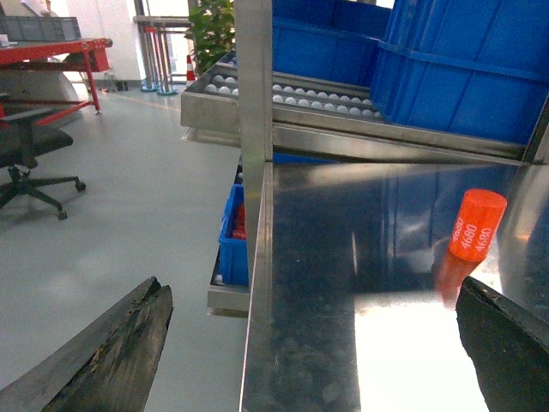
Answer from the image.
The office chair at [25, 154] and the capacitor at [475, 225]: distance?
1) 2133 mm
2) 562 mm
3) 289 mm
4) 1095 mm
1
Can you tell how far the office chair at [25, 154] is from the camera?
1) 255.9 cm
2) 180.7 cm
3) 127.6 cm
2
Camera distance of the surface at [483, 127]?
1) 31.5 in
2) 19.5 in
1
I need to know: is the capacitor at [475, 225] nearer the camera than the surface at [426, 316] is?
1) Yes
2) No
2
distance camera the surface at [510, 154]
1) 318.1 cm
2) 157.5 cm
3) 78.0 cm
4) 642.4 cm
3
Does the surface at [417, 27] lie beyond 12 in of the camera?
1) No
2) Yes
2
